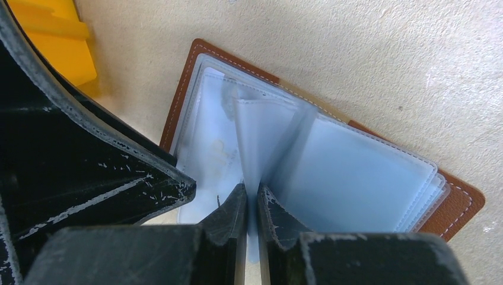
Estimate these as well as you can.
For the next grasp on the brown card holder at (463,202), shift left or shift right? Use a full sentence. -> In the photo, the brown card holder is found to the right of the gripper.
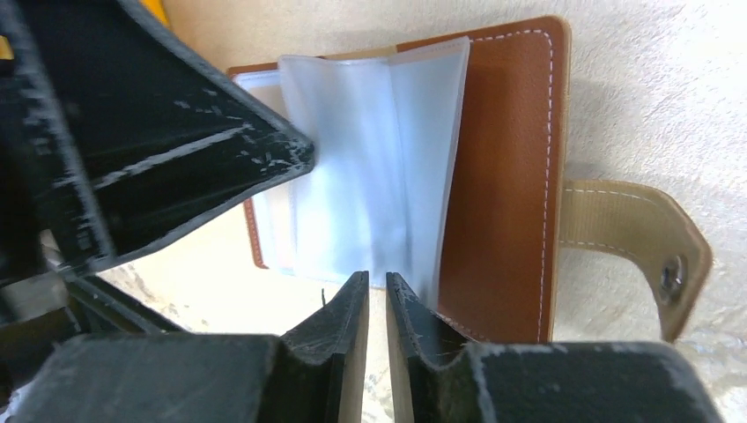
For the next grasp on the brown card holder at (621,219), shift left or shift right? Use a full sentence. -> In the photo, the brown card holder is found to the right of the gripper.
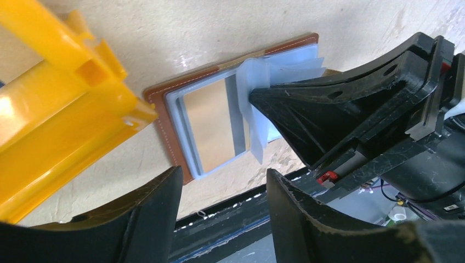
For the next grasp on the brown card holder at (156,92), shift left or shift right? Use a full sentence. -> In the photo, the brown card holder is found to the left of the gripper.
